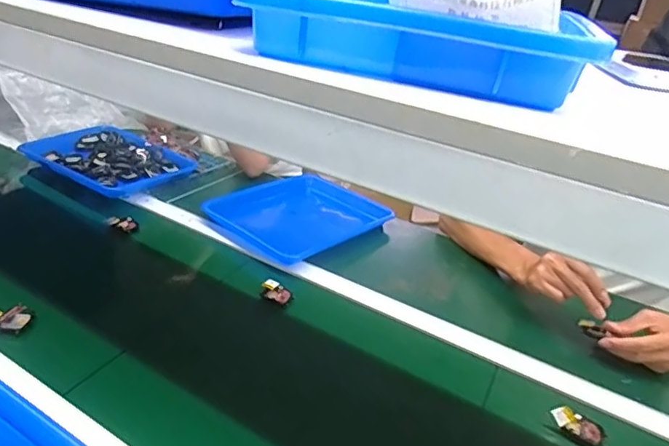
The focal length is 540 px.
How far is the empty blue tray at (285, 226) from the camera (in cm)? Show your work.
Endpoints: (201, 208), (393, 217)
True size ≈ 38.1 cm
Size in the image = √((393 - 201)² + (217 - 208)²) = 192 px
Depth = focal length · true size / size in the image = 540 · 38.1 / 192 = 107.2 cm
